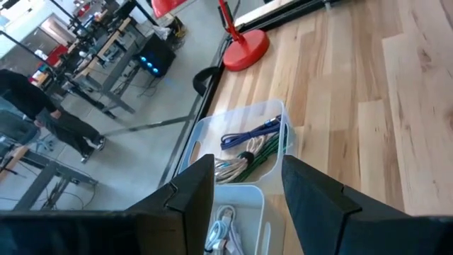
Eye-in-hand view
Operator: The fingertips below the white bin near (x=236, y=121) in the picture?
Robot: yes
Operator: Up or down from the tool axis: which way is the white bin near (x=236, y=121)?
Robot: down
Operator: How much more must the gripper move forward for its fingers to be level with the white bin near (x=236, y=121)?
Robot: 41.6cm
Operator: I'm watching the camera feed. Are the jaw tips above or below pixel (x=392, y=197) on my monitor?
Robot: above
